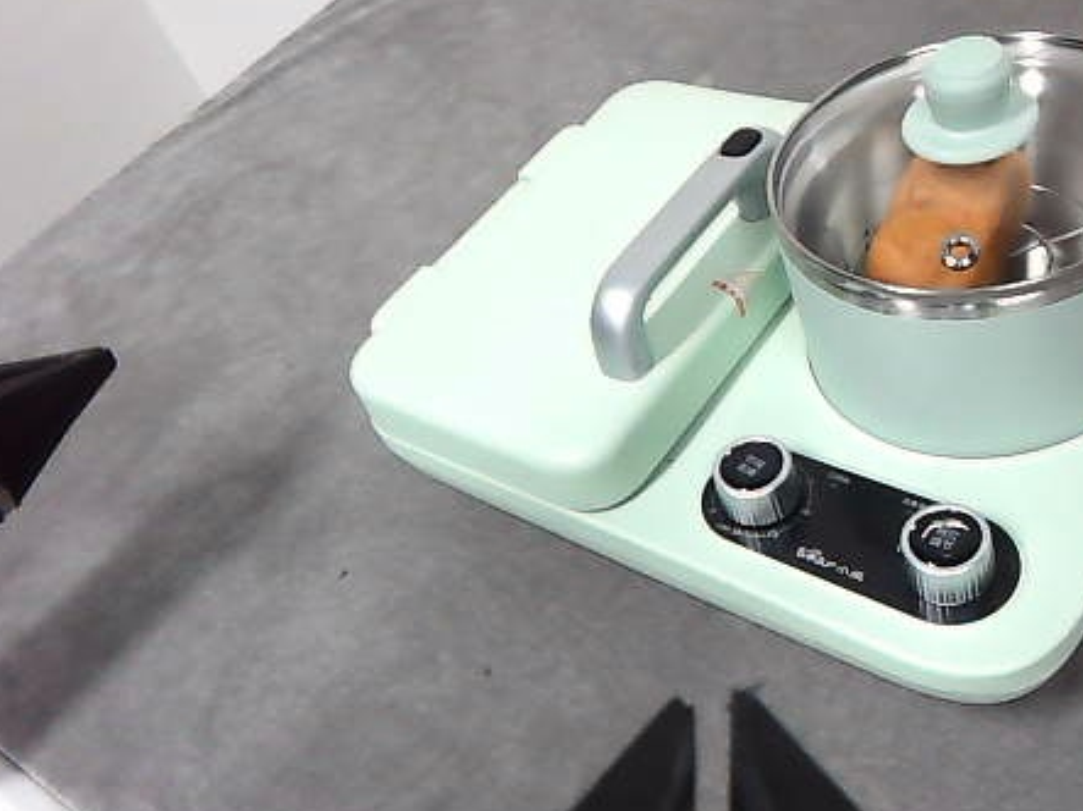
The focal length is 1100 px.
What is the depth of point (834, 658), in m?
0.462
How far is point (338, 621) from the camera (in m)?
0.535
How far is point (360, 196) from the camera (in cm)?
76.8
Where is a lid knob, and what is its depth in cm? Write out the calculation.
Pixel: (971, 113)
Edges: (969, 37), (969, 162)
Apparent span = 162 - 37 = 125 px
Actual span ≈ 4.4 cm
Depth = focal length × actual span / apparent span = 1100 × 4.4 / 125 = 38.7 cm
